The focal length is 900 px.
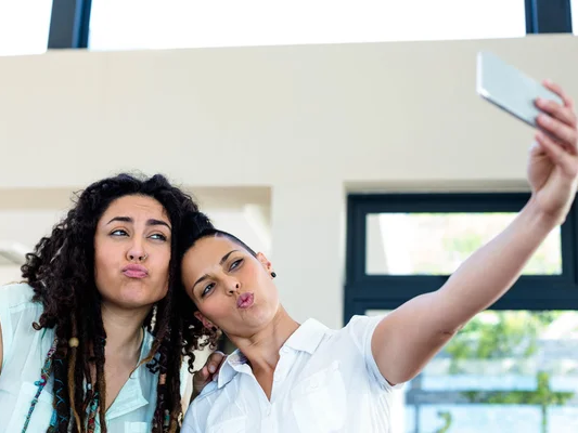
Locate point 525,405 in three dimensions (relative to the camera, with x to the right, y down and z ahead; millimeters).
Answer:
(891, 713, 3408)

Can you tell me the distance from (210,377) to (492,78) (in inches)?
43.6

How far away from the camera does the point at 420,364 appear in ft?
5.19

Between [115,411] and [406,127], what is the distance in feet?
6.05

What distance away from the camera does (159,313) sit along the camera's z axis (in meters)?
2.15

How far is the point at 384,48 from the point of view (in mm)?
3545

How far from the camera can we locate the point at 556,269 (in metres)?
3.45

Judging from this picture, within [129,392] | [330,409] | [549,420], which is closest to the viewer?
[330,409]

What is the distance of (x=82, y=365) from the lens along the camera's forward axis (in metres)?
1.99

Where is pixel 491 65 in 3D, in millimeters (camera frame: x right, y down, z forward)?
(253, -189, 1127)

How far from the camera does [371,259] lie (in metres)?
3.56

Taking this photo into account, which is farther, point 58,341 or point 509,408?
point 509,408

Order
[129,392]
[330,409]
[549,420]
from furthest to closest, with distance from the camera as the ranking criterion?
[549,420] > [129,392] > [330,409]

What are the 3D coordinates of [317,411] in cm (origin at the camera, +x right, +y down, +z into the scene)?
(5, 37, 169)

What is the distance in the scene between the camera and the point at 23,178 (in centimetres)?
363

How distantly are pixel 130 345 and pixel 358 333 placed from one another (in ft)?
2.06

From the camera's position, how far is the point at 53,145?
3.65 meters

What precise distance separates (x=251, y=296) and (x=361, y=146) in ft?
5.53

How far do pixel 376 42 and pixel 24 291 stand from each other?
199cm

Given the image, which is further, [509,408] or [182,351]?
[509,408]

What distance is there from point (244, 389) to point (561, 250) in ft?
6.48

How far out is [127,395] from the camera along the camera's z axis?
79.9 inches

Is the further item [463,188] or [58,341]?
[463,188]
